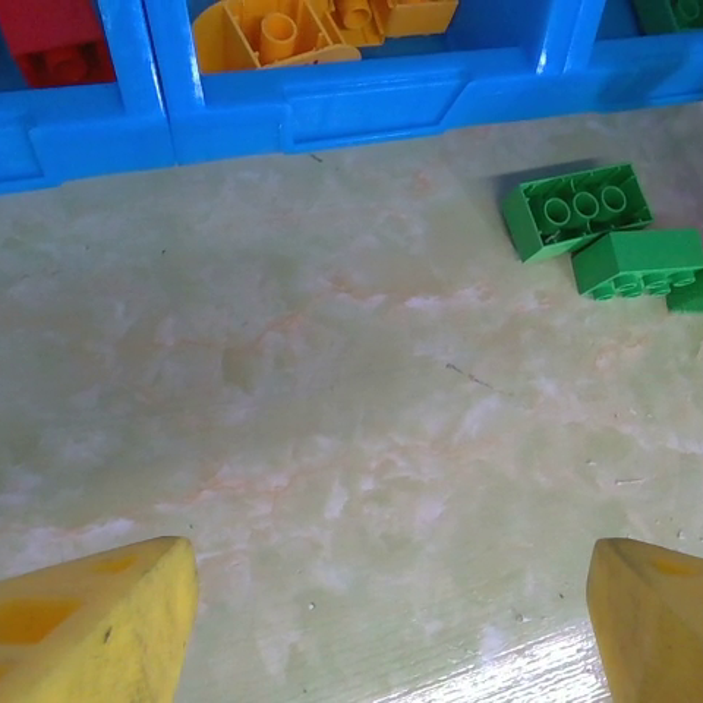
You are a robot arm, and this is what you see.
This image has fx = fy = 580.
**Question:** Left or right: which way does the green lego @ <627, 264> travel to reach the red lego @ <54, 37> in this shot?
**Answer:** Left

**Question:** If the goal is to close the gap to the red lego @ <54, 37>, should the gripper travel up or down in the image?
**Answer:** Up

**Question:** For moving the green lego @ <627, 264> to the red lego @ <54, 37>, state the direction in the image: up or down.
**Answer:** Up

